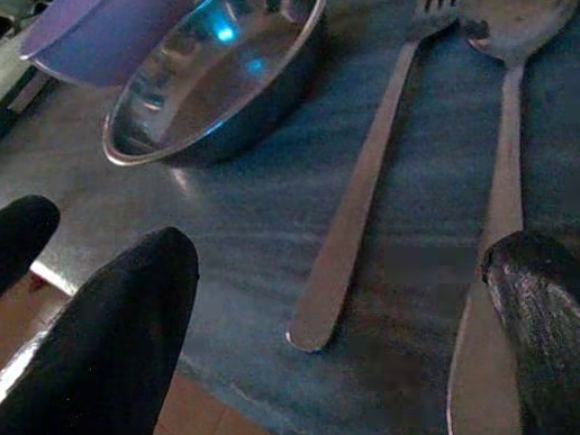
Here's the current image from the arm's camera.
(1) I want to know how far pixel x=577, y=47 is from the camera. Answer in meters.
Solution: about 0.134 m
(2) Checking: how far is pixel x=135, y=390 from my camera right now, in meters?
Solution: about 0.069 m
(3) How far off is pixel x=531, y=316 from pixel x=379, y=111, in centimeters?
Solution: about 10.6 cm
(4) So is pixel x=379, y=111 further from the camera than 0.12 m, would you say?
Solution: yep
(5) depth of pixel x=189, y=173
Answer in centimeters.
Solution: about 23.5 cm
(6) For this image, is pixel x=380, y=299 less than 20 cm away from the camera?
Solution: yep
